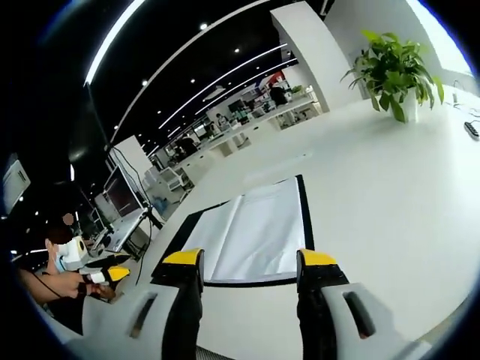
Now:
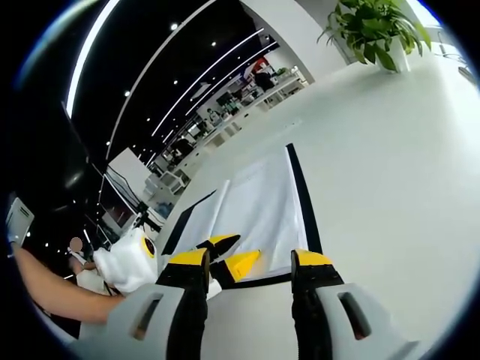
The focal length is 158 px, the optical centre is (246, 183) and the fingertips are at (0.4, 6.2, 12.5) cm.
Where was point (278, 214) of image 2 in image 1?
[285, 234]
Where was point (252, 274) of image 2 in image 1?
[262, 277]
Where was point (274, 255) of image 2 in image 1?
[281, 262]
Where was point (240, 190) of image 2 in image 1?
[250, 209]
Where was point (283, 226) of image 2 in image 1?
[288, 243]
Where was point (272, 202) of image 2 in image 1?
[280, 224]
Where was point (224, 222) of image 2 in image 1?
[236, 235]
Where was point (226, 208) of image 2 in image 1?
[238, 223]
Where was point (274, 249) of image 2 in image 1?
[280, 258]
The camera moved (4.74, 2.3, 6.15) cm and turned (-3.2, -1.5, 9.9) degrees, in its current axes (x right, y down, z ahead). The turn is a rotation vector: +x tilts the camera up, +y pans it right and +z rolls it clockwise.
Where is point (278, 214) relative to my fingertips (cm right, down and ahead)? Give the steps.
Match in image 1: (285, 234)
Lens distortion: too large to triangulate
Depth ≈ 21.6 cm
Right of the camera ≈ 4.5 cm
Down from the camera ≈ 4.4 cm
Offset = (right, down, depth) - fingertips = (4.5, 4.4, 21.6) - (0.4, 6.2, 12.5) = (4.1, -1.8, 9.1) cm
Is that point where the fingertips would close? no
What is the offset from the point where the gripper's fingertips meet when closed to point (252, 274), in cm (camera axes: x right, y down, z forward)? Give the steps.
Match in image 1: (262, 277)
Lens distortion: too large to triangulate
Depth ≈ 17.0 cm
Right of the camera ≈ 0.7 cm
Down from the camera ≈ 11.2 cm
Offset = (right, down, depth) - fingertips = (0.7, 11.2, 17.0) - (0.4, 6.2, 12.5) = (0.3, 5.0, 4.5) cm
Is that point where the fingertips would close? no
